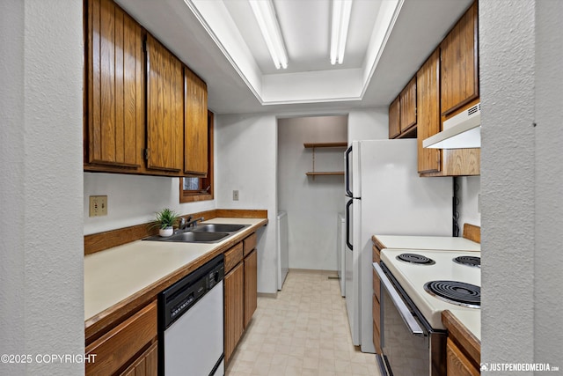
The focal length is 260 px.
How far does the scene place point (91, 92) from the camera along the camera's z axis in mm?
1114

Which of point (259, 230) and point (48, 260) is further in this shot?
point (259, 230)

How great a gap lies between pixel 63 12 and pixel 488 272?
0.99 meters

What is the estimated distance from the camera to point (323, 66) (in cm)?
275

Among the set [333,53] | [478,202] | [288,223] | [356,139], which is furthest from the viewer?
[288,223]

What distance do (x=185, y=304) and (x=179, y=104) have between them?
1.35 m

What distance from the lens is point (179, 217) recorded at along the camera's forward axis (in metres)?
2.28

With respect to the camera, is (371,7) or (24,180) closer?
(24,180)

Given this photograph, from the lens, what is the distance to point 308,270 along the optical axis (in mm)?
3963

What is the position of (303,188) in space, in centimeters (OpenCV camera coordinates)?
(35, 1, 399)

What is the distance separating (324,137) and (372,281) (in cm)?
241

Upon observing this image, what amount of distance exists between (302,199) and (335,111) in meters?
1.48

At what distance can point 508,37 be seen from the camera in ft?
1.46

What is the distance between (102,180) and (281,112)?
2.07 m

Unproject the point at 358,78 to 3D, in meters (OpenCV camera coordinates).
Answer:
(0.83, -1.17, 2.77)

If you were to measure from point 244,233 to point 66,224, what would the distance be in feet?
5.41

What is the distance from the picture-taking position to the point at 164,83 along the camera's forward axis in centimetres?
167

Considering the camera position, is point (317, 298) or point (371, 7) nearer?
point (371, 7)

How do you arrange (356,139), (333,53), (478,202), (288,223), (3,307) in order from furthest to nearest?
(288,223) > (356,139) > (333,53) > (478,202) > (3,307)

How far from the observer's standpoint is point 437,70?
1681 millimetres

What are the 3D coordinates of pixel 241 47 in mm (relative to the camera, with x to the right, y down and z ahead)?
(-340, -1187, 2193)

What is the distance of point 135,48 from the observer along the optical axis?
141 cm

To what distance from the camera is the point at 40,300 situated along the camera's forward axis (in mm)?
476
